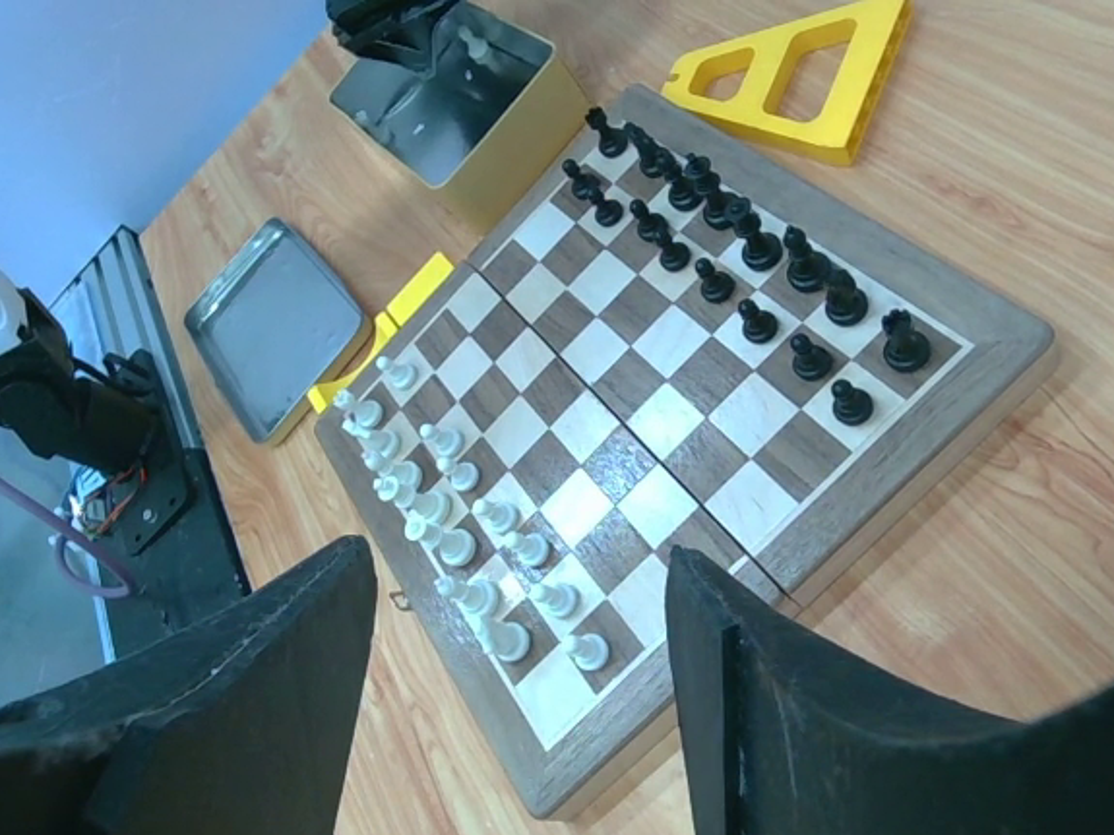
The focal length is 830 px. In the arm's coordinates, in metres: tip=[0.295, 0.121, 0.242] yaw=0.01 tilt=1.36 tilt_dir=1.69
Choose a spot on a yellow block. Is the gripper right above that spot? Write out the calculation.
Yellow block: at (766, 53)
Spot straight below the gripper: (813, 729)
Gap right in the image ≈ 0.030 m (measured in the arm's xy plane; from this camera angle, the point appears left of the landing spot)
Gap up in the image ≈ 0.351 m
Image right, in the arm's axes = (cos(yaw), sin(yaw)) = (cos(0.01), sin(0.01)) = (1.000, 0.010)
Image up, in the arm's axes = (-sin(yaw), cos(yaw)) = (-0.010, 1.000)
Move = gap right × image right + gap up × image up = 0.030 × (1.000, 0.010) + 0.351 × (-0.010, 1.000) = (0.026, 0.351) m
Target = tip + move = (0.295, 0.121) + (0.026, 0.351) = (0.321, 0.472) m
Distance to move = √(0.026² + 0.351²) = 0.352 m
Lined up (within 0.02 m)? 0.352 ≥ 0.02, so no
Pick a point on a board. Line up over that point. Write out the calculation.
Board: at (651, 434)
Spot straight below the gripper: (813, 729)
Gap right in the image ≈ -0.051 m
Gap up in the image ≈ 0.133 m
Image right, in the arm's axes = (cos(yaw), sin(yaw)) = (cos(0.01), sin(0.01)) = (1.000, 0.010)
Image up, in the arm's axes = (-sin(yaw), cos(yaw)) = (-0.010, 1.000)
Move = gap right × image right + gap up × image up = -0.051 × (1.000, 0.010) + 0.133 × (-0.010, 1.000) = (-0.052, 0.132) m
Target = tip + move = (0.295, 0.121) + (-0.052, 0.132) = (0.243, 0.253) m
Distance to move = √((-0.052)² + 0.132²) = 0.142 m
Already lined up (within 0.02 m)? 0.142 ≥ 0.02, so no
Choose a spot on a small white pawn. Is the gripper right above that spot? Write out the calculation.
Small white pawn: at (584, 648)
Spot straight below the gripper: (813, 729)
Gap right in the image ≈ -0.087 m
Gap up in the image ≈ 0.037 m
Image right, in the arm's axes = (cos(yaw), sin(yaw)) = (cos(0.01), sin(0.01)) = (1.000, 0.010)
Image up, in the arm's axes = (-sin(yaw), cos(yaw)) = (-0.010, 1.000)
Move = gap right × image right + gap up × image up = -0.087 × (1.000, 0.010) + 0.037 × (-0.010, 1.000) = (-0.087, 0.036) m
Target = tip + move = (0.295, 0.121) + (-0.087, 0.036) = (0.208, 0.157) m
Distance to move = √((-0.087)² + 0.036²) = 0.094 m
Lined up (within 0.02 m)? 0.094 ≥ 0.02, so no
